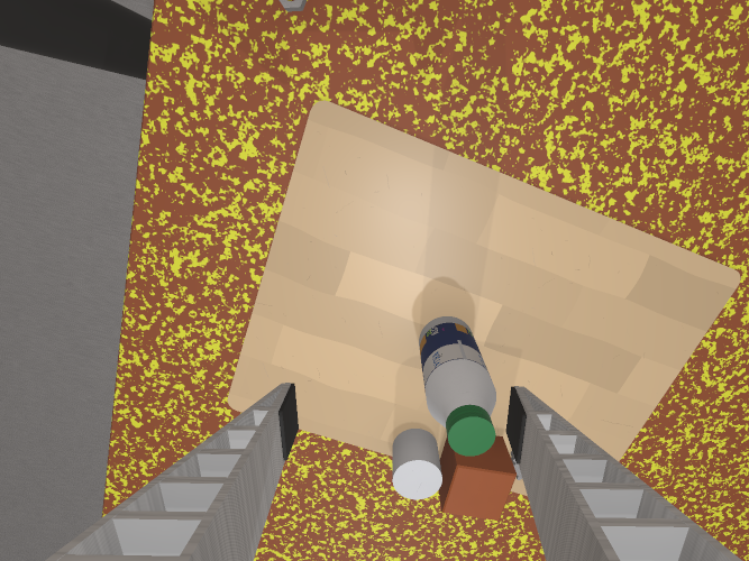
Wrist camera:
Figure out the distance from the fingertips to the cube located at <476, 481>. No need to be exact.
29 cm.
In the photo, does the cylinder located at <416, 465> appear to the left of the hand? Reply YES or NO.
NO.
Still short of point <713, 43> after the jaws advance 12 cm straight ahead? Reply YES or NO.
YES.
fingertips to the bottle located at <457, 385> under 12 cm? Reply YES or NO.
NO.
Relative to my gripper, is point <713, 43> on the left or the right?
Right.
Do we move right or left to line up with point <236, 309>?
Left.
